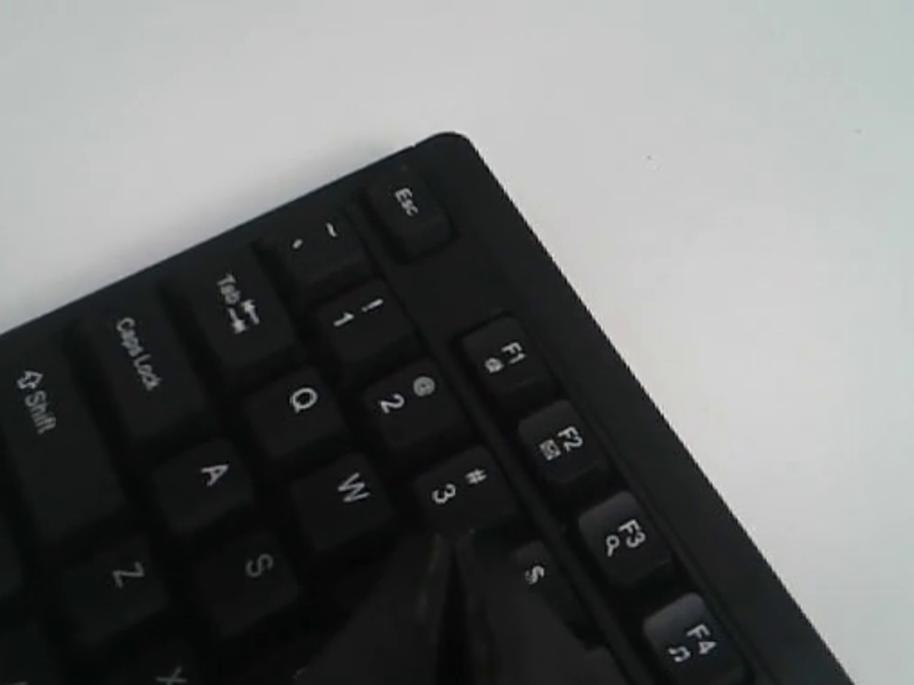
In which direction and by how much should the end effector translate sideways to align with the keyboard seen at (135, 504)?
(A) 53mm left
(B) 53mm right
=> (A) 53mm left
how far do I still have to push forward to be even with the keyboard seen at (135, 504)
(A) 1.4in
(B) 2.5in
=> (A) 1.4in
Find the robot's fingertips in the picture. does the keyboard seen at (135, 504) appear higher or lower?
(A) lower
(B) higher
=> (B) higher
